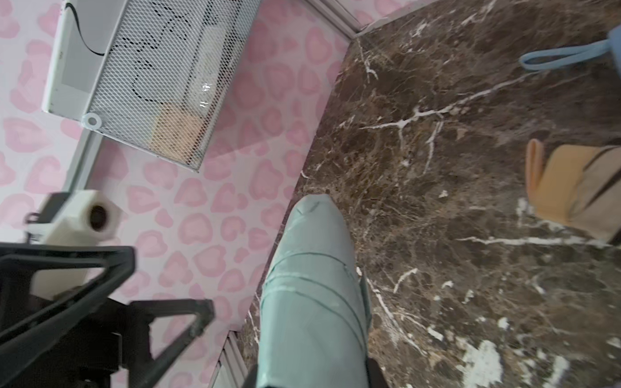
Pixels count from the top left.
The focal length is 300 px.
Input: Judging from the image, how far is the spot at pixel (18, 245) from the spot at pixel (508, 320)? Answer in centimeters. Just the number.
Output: 35.9
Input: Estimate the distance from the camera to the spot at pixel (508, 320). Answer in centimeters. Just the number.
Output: 27.2
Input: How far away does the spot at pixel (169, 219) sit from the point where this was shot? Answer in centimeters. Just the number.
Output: 60.7
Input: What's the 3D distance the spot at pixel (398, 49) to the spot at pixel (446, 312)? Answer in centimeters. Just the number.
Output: 41.9
